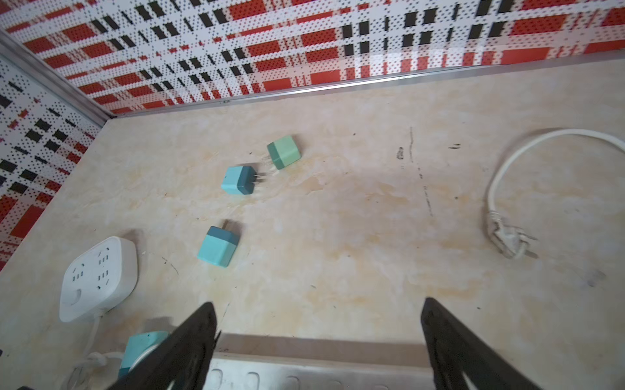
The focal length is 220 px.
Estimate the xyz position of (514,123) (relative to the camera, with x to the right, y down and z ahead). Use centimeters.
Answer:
(28.7, -9.0, 31.6)

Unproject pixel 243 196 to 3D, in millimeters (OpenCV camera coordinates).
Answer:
(-121, 10, 365)

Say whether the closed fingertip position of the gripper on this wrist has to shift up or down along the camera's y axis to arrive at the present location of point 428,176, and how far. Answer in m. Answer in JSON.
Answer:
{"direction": "up", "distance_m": 0.068}

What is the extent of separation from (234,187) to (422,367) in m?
0.316

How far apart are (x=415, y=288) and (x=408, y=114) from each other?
25.7cm

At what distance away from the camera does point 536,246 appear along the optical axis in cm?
24.1

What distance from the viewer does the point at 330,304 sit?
0.262m

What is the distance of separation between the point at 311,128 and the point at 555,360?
0.395 metres

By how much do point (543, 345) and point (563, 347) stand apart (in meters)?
0.015

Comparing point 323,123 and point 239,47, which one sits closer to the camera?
point 323,123

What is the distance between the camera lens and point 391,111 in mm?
378

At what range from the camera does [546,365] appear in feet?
0.653

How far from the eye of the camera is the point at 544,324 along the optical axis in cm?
21.2

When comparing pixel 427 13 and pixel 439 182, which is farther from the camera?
pixel 427 13

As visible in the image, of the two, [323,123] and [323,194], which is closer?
[323,194]

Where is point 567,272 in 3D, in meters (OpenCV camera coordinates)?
(0.259, 0.081, 0.225)

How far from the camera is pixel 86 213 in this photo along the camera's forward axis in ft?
1.431

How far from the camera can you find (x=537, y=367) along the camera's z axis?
0.654ft

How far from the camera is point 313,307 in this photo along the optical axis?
0.265 meters

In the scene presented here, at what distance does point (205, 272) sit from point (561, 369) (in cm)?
40.3

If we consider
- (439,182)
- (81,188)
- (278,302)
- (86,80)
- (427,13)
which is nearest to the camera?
(278,302)

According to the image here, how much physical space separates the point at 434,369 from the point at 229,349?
0.261m

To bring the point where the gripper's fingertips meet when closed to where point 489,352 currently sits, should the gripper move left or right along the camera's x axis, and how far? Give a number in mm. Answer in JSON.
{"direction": "right", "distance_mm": 53}

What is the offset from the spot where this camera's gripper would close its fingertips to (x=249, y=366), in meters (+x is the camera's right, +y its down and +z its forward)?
(-0.067, 0.119, 0.129)

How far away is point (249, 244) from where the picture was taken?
0.322m

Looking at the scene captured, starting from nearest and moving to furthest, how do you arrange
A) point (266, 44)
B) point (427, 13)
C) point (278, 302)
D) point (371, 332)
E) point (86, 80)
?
point (371, 332) → point (278, 302) → point (427, 13) → point (266, 44) → point (86, 80)

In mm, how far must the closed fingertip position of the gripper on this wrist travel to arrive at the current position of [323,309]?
187
